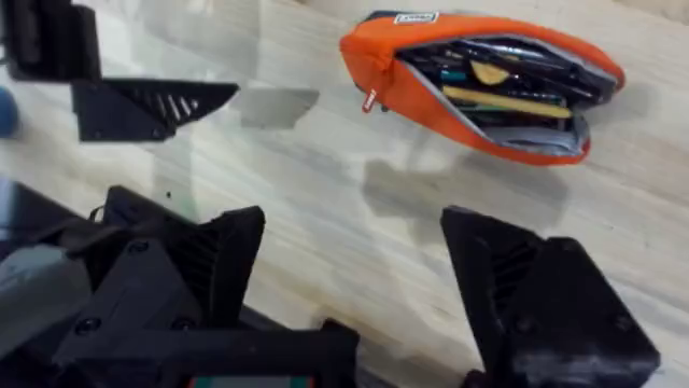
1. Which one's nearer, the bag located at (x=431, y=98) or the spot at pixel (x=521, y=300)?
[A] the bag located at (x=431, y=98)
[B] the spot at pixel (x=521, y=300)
[B] the spot at pixel (x=521, y=300)
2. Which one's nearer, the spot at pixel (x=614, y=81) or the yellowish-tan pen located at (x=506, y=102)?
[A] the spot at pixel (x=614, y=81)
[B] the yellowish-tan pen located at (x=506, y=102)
[A] the spot at pixel (x=614, y=81)
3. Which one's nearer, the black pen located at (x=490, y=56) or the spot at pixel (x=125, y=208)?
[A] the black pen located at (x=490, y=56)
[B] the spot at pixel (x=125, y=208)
[A] the black pen located at (x=490, y=56)
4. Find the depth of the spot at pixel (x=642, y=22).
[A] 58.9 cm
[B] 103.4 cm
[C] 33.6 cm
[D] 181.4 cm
[C] 33.6 cm
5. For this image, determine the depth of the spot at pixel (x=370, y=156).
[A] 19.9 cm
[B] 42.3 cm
[B] 42.3 cm
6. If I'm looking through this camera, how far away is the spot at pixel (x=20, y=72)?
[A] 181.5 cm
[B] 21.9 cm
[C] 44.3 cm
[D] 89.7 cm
[B] 21.9 cm
